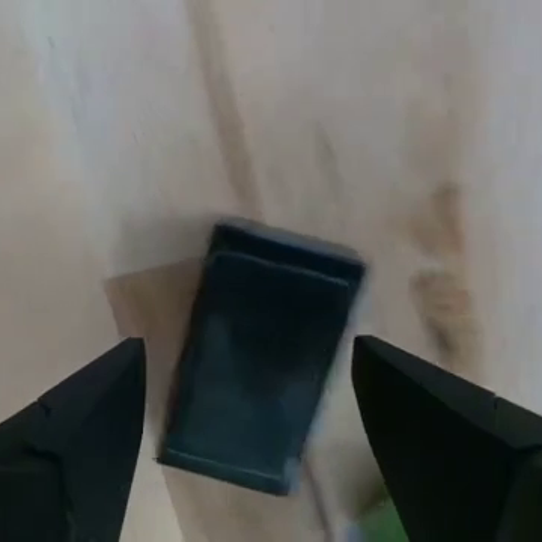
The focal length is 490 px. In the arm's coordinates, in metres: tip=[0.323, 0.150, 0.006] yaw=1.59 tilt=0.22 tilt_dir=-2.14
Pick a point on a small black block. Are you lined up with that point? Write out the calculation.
Small black block: at (264, 359)
Going straight down, the gripper lands at: (260, 354)
Gap right in the image ≈ 0.001 m
Gap up in the image ≈ -0.001 m
Image right, in the arm's axes = (cos(yaw), sin(yaw)) = (cos(1.59), sin(1.59)) = (-0.019, 1.000)
Image up, in the arm's axes = (-sin(yaw), cos(yaw)) = (-1.000, -0.019)
Move = gap right · image right + gap up · image up = 0.001 · (-0.019, 1.000) + (-0.001) · (-1.000, -0.019) = (0.001, 0.001) m
Target = tip + move = (0.323, 0.150) + (0.001, 0.001) = (0.324, 0.151) m
Distance to move = √(0.001² + 0.001²) = 0.001 m
Lined up (within 0.02 m)? 0.001 < 0.02, so yes
